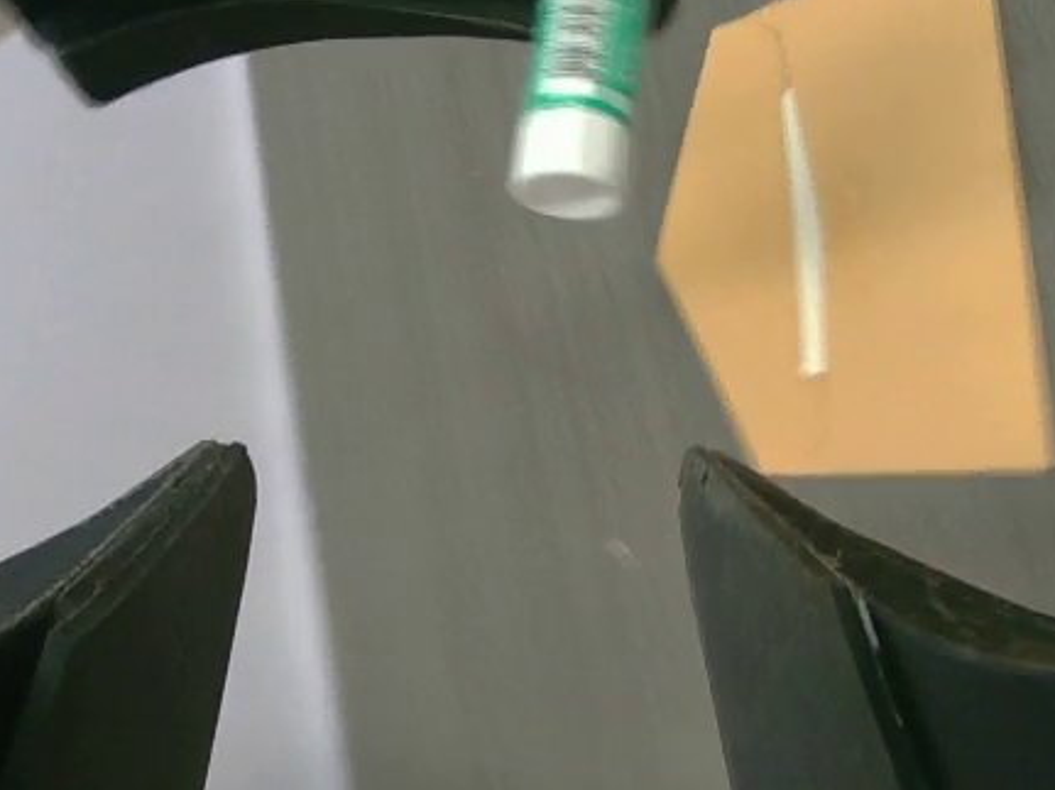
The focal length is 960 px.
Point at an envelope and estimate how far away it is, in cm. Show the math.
Position in the image: (845, 262)
Edge pixels: (663, 239), (1022, 191)
Apparent size = sqrt((1022 - 663)**2 + (239 - 191)**2) = 362 px
Real size ~ 16.7 cm
Depth = focal length * real size / apparent size = 960 * 16.7 / 362 = 44.3 cm
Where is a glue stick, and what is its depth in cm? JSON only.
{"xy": [591, 23], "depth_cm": 15.7}
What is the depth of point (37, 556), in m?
0.097
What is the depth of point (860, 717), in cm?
8.2
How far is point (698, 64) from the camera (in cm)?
46.9
